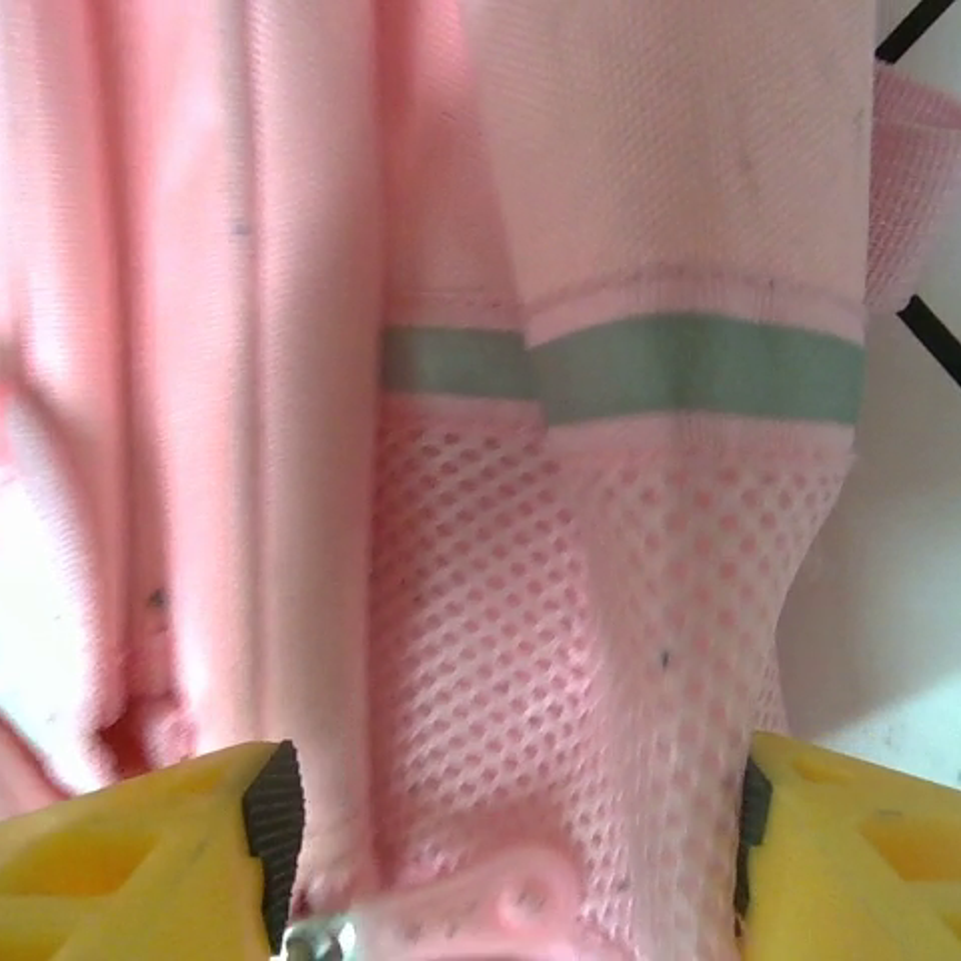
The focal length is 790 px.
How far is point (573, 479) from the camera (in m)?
0.094
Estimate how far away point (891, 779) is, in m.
0.076
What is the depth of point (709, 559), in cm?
8.5
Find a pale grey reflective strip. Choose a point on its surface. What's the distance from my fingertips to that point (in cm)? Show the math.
Where the fingertips would meet: at (501, 780), depth ~ 9.3 cm
Pale grey reflective strip: at (655, 361), depth ~ 8.5 cm
Forward = object depth - fingertip depth = 8.5 - 9.3 = -0.8 cm
Right of the fingertips ~ 1.6 cm
Down from the fingertips ~ -4.8 cm
Total distance = sqrt(forward**2 + right**2 + down**2) = sqrt((-0.8)**2 + 1.6**2 + (-4.8)**2) = 5.1 cm
